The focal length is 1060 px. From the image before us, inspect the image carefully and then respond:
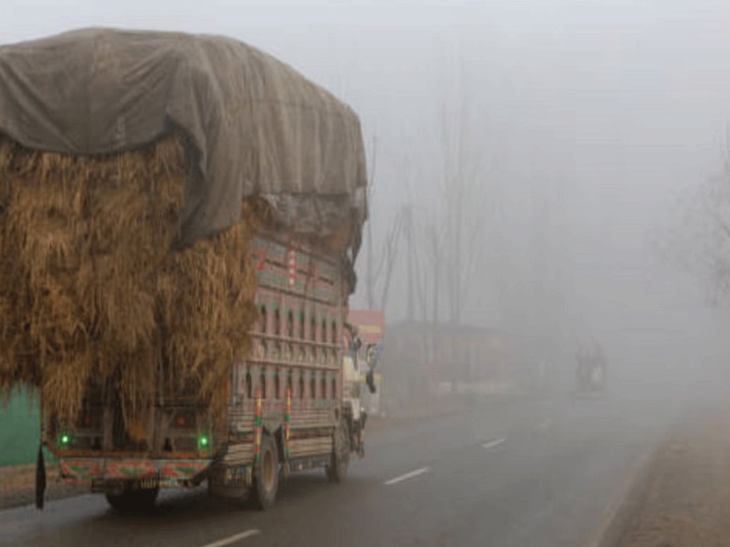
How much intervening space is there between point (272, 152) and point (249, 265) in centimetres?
158

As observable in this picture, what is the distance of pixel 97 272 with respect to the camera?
10.8 meters

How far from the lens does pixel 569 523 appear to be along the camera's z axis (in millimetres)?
12578

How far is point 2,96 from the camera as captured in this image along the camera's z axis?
37.1 ft

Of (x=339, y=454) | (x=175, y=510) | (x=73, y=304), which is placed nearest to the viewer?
(x=73, y=304)

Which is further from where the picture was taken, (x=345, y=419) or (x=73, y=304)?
(x=345, y=419)

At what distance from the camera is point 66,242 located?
424 inches

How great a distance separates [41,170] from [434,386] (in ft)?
154

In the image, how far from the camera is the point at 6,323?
10820mm

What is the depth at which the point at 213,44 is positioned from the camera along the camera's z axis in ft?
39.0

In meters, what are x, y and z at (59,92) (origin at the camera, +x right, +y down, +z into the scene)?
(-3.28, -1.94, 11.35)

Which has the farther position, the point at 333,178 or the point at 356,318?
the point at 356,318

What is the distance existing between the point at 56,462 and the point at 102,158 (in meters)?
3.57

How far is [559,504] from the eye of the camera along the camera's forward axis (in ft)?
47.2

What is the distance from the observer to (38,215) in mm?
10828

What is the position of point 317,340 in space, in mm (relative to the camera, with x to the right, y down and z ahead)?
(-667, 943, 14961)

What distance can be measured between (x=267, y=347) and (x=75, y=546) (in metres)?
3.55

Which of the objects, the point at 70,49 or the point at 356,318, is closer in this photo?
the point at 70,49

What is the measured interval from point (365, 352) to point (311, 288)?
4.69m

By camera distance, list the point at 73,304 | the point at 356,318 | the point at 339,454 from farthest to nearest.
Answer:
the point at 356,318 → the point at 339,454 → the point at 73,304

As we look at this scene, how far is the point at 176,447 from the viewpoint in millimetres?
11562

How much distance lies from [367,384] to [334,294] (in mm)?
3890

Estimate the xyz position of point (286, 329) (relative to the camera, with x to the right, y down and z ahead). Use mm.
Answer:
(-1010, 722, 13555)
